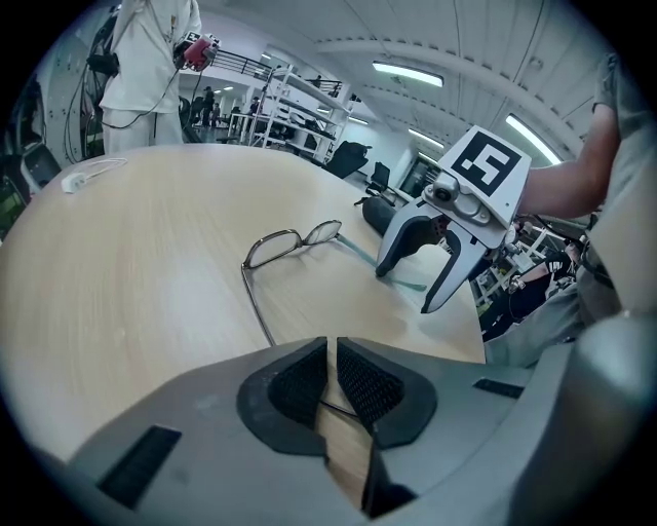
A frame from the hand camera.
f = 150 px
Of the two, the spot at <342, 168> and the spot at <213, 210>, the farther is the spot at <342, 168>.
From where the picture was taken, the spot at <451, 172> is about 118mm away.
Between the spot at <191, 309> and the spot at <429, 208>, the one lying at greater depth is the spot at <429, 208>.
